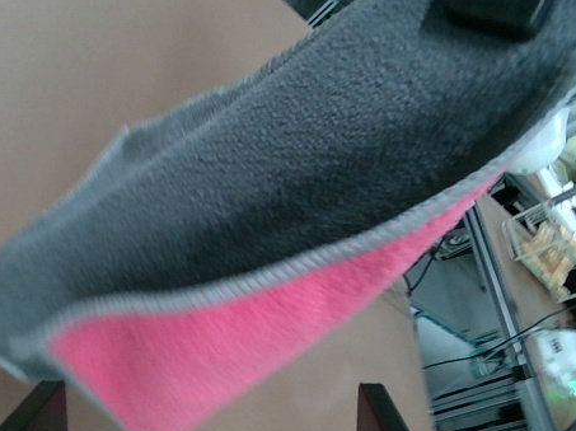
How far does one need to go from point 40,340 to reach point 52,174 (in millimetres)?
413

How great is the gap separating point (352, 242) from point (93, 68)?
65.9 centimetres

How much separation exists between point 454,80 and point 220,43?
0.96 m

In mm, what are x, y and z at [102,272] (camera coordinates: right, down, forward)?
(-65, 20, 169)

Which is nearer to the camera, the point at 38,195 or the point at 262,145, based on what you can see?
the point at 262,145

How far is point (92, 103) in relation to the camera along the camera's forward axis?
647 mm

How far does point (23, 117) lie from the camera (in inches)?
21.71

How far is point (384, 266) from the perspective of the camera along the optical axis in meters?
0.14

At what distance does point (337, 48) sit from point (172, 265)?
0.08 m

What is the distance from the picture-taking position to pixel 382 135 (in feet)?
0.43

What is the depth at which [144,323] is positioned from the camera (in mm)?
164

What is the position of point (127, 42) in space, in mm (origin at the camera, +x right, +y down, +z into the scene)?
(-261, -282, 778)

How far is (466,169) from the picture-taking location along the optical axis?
0.13m

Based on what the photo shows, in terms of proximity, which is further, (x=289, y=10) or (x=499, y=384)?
(x=499, y=384)

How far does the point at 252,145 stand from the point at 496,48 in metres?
0.07

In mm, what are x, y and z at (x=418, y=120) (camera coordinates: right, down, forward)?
(33, -24, 128)

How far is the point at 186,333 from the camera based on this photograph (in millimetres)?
162

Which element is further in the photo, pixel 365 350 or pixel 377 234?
pixel 365 350

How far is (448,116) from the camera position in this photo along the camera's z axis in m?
0.13

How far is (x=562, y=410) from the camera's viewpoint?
141.3 centimetres

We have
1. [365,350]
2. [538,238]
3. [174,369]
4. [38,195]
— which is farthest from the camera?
[538,238]

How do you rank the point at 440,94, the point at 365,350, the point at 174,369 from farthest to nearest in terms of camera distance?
the point at 365,350 → the point at 174,369 → the point at 440,94

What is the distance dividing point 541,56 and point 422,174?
3.8cm
